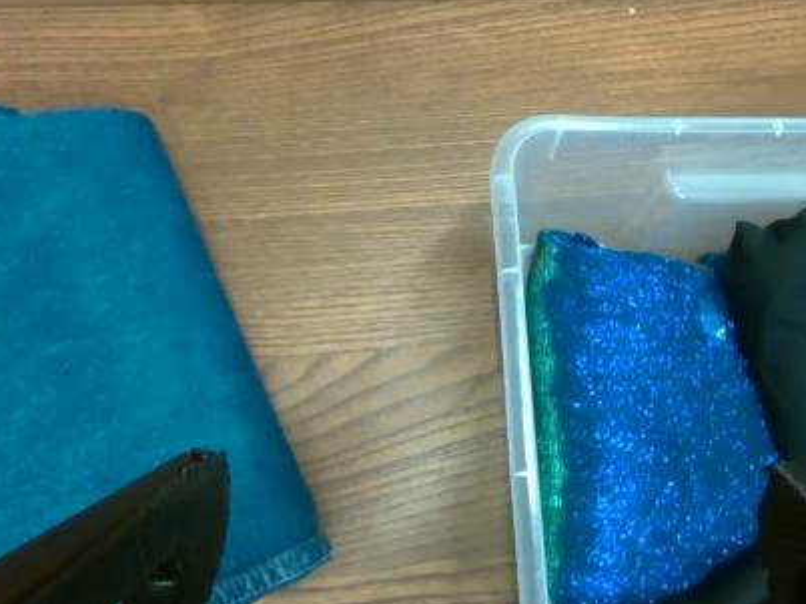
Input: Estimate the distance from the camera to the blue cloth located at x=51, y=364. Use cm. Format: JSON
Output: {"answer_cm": 31.2}
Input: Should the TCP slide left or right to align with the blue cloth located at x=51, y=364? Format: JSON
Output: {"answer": "left"}
